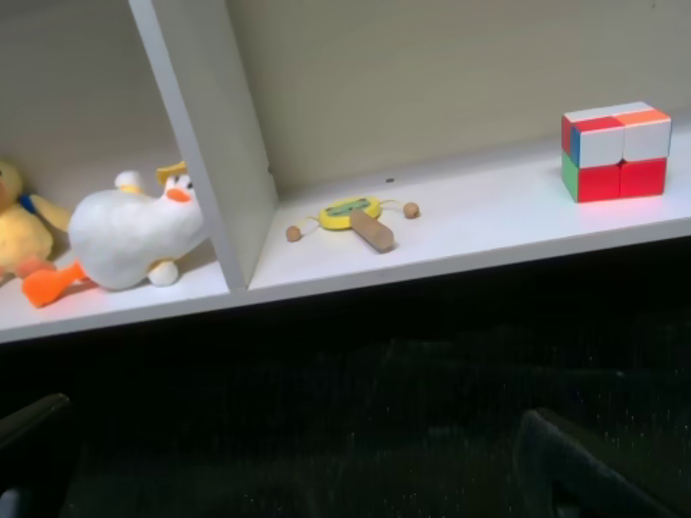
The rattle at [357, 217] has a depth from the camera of 368 millimeters.
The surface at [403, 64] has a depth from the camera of 449 millimeters.
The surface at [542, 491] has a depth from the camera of 93 millimeters.
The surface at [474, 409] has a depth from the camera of 307 millimeters.
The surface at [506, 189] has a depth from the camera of 388 millimeters.
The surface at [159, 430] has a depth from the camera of 336 millimeters.
